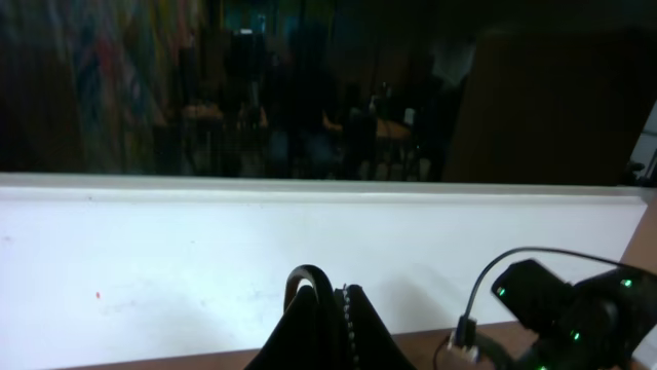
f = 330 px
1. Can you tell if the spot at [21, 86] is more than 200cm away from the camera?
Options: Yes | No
No
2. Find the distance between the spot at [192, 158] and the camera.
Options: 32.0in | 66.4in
32.0in
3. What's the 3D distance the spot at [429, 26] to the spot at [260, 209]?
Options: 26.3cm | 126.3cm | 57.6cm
57.6cm
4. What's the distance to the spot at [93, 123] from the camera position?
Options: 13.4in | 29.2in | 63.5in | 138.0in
29.2in
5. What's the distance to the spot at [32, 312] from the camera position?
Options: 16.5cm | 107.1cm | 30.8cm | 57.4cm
57.4cm
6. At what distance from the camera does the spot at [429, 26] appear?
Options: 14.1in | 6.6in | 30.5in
30.5in
